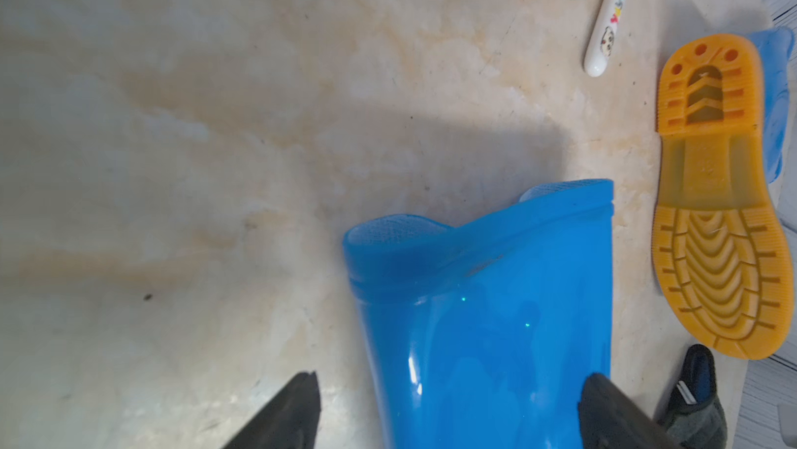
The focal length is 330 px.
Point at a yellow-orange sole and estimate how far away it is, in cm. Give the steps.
Position in the image: (722, 263)
Opposite edges: (689, 44), (737, 357)
Apparent size = sqrt((737 - 689)^2 + (357 - 44)^2) = 317 px
Actual size: about 22.9 cm
Distance from the camera = focal length * actual size / apparent size = 330 * 22.9 / 317 = 23.8 cm
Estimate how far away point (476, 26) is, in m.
0.159
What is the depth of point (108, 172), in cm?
9.2
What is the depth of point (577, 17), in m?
0.203
